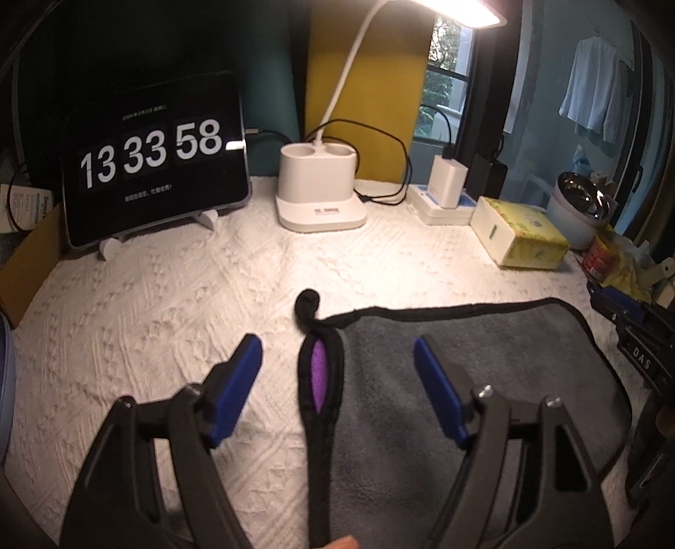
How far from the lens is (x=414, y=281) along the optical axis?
0.229 metres

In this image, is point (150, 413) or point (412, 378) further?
point (412, 378)

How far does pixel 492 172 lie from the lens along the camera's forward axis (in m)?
0.287

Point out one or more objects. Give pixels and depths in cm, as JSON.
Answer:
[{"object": "tablet clock", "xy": [155, 160], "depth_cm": 22.1}, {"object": "grey towel", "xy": [513, 352], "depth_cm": 16.4}]

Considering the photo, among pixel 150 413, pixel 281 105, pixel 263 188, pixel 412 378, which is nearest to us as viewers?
pixel 150 413

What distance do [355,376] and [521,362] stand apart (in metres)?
0.137

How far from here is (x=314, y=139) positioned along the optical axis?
28.8 centimetres

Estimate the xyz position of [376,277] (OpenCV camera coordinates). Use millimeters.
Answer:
(36, 4, 229)

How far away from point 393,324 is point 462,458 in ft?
0.342

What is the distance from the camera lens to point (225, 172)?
263mm

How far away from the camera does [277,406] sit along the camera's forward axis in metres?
0.136

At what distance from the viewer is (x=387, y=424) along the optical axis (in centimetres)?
12.2

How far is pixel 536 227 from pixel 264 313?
31.5 cm

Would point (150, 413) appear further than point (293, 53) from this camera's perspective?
No

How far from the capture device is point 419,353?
0.105 meters

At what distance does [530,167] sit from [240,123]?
7.914 ft

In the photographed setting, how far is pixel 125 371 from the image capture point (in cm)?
12.9

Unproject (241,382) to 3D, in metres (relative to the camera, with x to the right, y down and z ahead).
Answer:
(-0.035, 0.041, 0.086)
